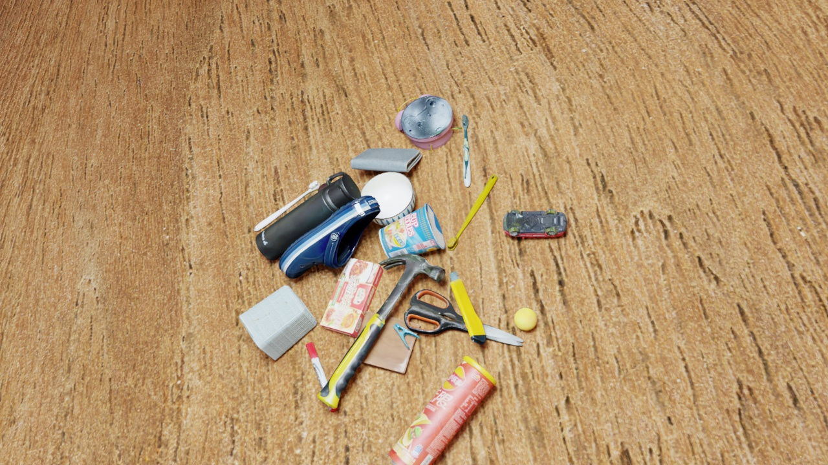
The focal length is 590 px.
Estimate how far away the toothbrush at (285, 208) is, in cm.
134.0
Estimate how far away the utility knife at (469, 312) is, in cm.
110.6
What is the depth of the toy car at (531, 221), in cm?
114.5
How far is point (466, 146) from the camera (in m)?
1.280
